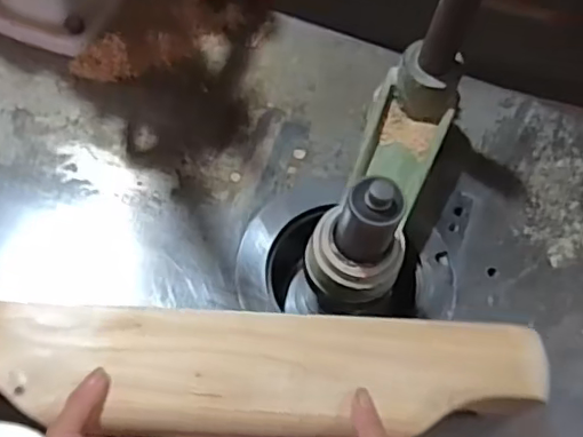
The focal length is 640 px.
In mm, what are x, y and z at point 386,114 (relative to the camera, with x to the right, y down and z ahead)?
(96, -104, 666)

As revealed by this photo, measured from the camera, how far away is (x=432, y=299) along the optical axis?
2.069 feet

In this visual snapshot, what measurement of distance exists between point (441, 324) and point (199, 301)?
0.741 feet

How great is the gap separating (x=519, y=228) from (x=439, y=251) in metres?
0.093

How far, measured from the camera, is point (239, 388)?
49.8 centimetres

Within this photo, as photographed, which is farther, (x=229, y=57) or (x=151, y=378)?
(x=229, y=57)

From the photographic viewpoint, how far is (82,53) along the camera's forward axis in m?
0.726

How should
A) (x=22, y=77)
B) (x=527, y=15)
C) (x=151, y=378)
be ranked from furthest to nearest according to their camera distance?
1. (x=527, y=15)
2. (x=22, y=77)
3. (x=151, y=378)

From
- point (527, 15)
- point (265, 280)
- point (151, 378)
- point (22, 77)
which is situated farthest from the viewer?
point (527, 15)

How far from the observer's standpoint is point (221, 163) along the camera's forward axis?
0.684 metres

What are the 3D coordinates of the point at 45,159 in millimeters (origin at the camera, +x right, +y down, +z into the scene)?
(-255, -60, 667)

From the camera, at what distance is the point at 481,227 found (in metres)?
0.677

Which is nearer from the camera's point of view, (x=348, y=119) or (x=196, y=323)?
(x=196, y=323)

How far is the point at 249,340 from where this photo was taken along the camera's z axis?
0.511 metres

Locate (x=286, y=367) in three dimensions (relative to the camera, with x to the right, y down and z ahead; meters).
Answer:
(-0.004, 0.119, 0.504)

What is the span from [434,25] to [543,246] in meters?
0.252

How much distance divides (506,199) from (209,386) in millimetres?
385

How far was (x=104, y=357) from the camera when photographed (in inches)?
19.36

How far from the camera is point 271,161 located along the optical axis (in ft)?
2.267

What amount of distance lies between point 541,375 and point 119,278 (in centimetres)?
39.0

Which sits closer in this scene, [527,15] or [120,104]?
[120,104]

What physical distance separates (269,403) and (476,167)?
1.204ft

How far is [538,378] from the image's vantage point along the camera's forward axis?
53.2cm
